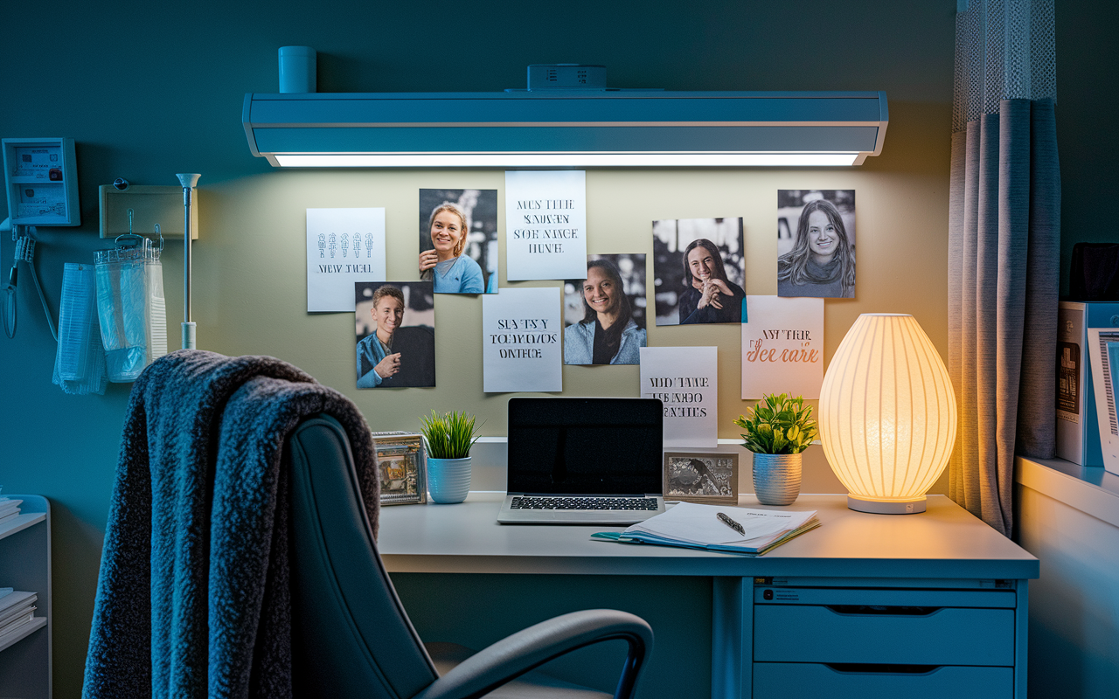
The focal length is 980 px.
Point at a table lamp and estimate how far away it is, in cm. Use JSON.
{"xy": [886, 414], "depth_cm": 182.2}
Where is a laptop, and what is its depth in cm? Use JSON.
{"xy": [584, 462], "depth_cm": 194.5}
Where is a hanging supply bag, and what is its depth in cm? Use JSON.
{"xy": [131, 307], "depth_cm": 200.4}
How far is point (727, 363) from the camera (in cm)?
206.8
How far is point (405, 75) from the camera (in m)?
2.040
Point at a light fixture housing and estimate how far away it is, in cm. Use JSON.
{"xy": [564, 130], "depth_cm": 183.8}
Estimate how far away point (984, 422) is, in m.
1.900
